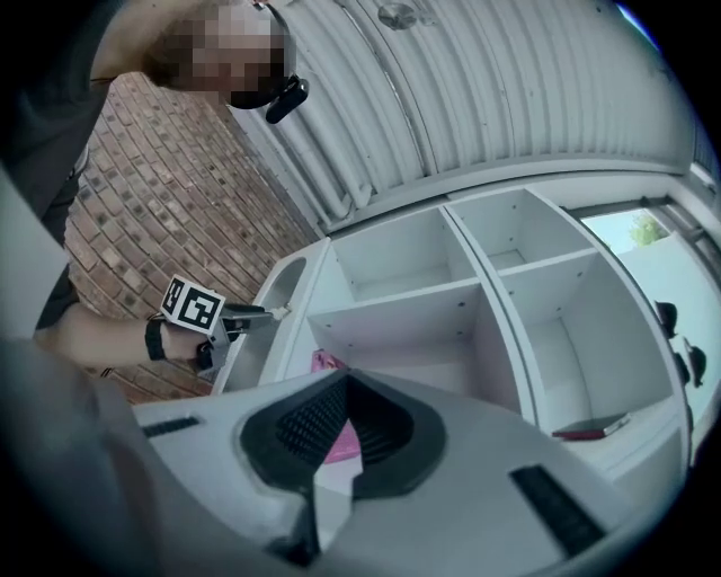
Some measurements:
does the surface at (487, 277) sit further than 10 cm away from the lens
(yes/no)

Yes

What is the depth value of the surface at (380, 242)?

Approx. 58.7 cm

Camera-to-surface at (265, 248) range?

Approx. 82.7 cm

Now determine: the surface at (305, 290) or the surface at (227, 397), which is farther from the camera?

The surface at (305, 290)

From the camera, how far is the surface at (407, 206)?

Approx. 124.2 cm

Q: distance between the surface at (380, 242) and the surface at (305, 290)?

Approx. 31.0 cm

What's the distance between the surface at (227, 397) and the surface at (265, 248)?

Approx. 90.4 cm

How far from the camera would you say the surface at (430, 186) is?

Approx. 108.1 cm

